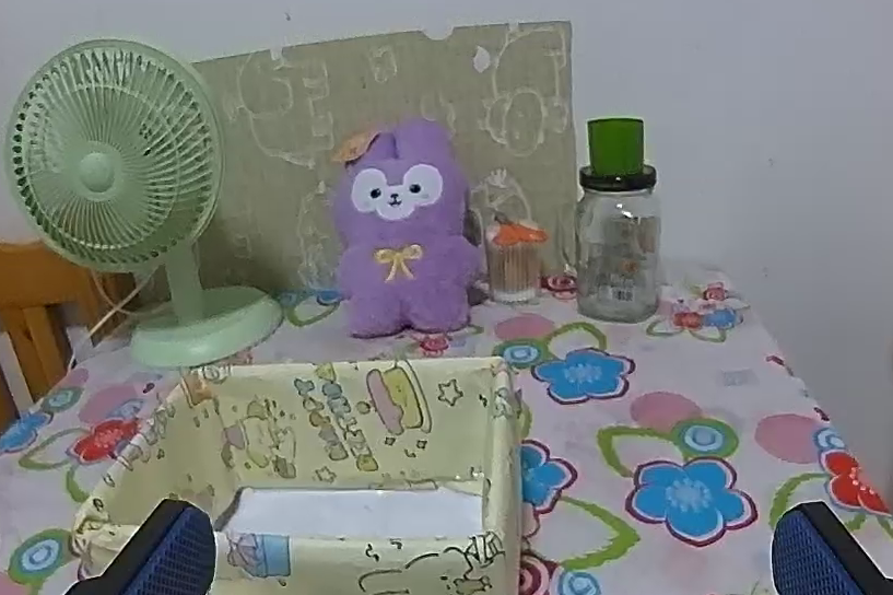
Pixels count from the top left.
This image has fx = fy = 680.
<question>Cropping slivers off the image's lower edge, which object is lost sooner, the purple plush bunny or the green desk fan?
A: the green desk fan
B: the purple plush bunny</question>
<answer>B: the purple plush bunny</answer>
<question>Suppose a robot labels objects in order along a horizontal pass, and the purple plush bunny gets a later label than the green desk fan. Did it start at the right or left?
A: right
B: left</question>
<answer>B: left</answer>
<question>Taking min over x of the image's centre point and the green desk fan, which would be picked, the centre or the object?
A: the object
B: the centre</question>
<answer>A: the object</answer>
